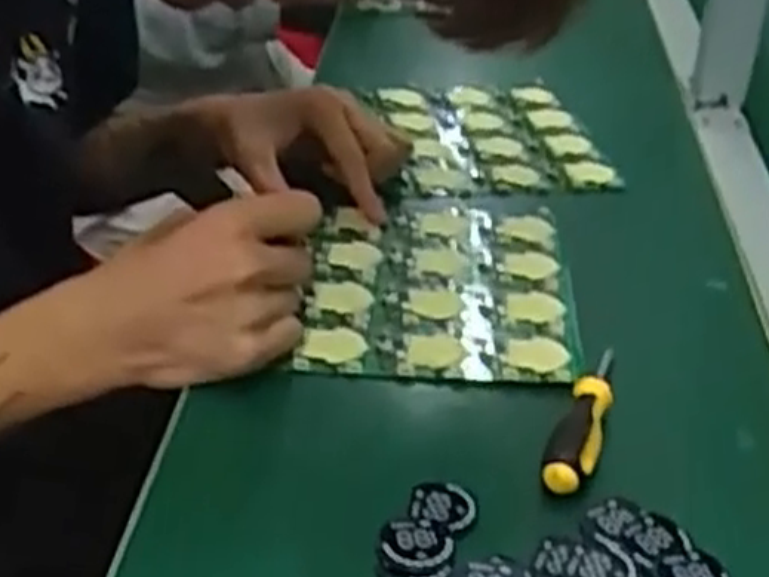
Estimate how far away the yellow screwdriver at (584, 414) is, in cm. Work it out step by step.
Edges: (611, 348), (556, 495)
Real size across the view ≈ 7.4 cm
Apparent size = √((611 - 556)² + (495 - 348)²) = 157 px
Focal length ≈ 1130 px
Distance from the camera = focal length · real size / apparent size = 1130 · 7.4 / 157 = 53.3 cm
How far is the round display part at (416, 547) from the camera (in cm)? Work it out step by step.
Edges: (378, 543), (454, 543)
Real size across the view ≈ 3.1 cm
Apparent size = 454 - 378 = 76 px
Distance from the camera = focal length · real size / apparent size = 1130 · 3.1 / 76 = 46.1 cm
